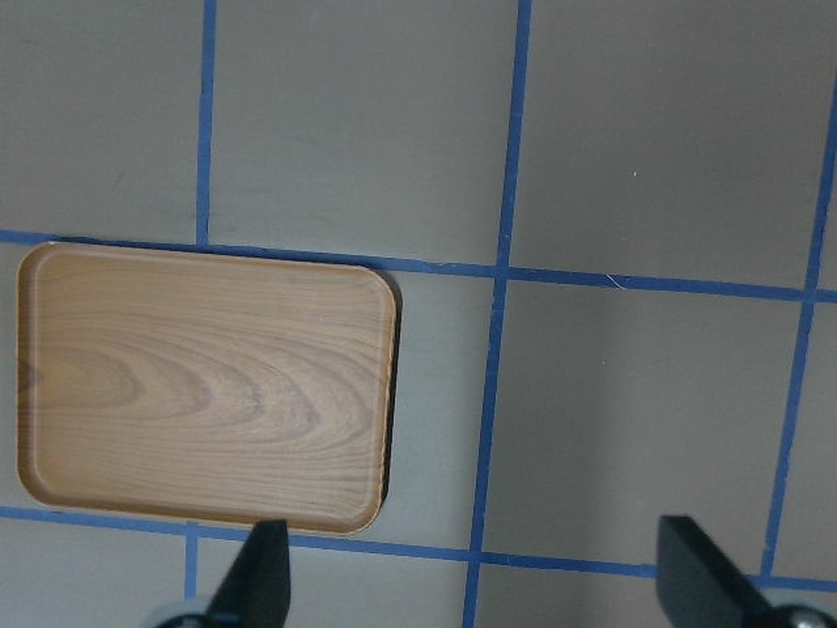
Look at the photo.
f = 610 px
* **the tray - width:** 0.31m
